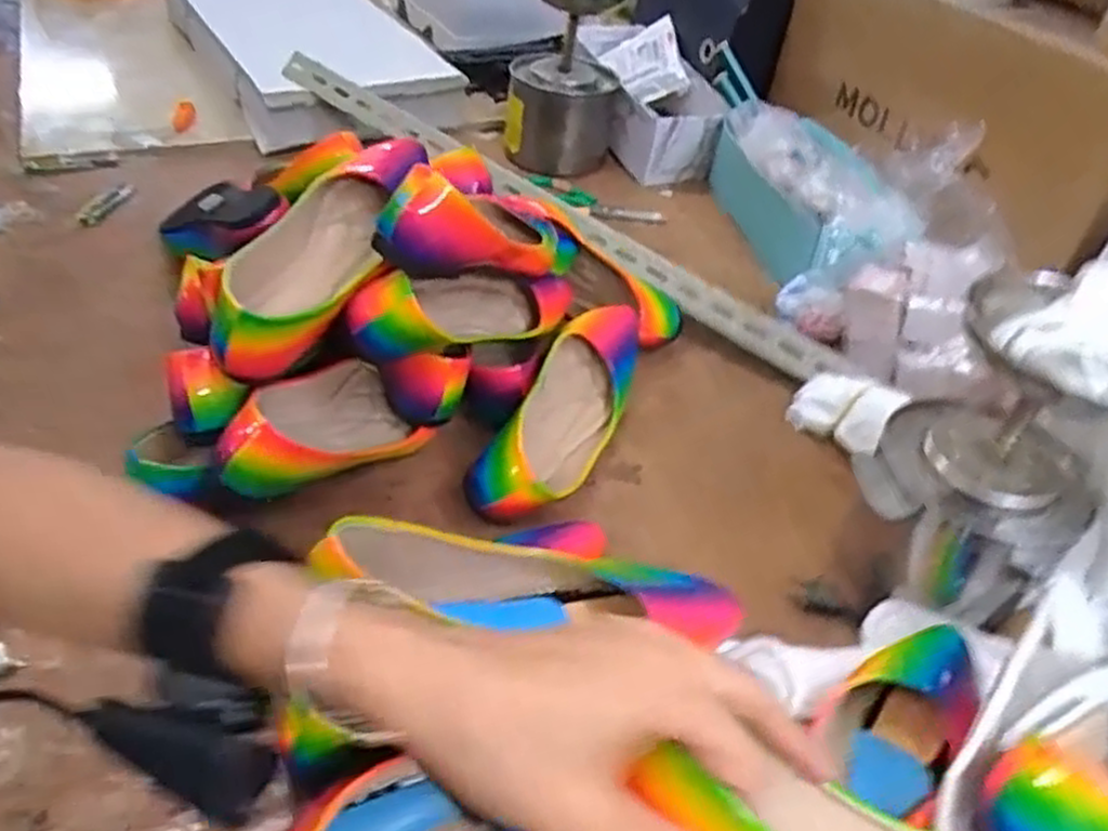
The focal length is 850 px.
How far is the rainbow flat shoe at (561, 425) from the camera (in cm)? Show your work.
Edge pixels: (631, 306), (488, 519)
Physical size across the line of sight ≈ 21.0 cm
Apparent size = sqrt((631 - 488)^2 + (519 - 306)^2) = 257 px
Depth = focal length * physical size / apparent size = 850 * 21.0 / 257 = 69.5 cm
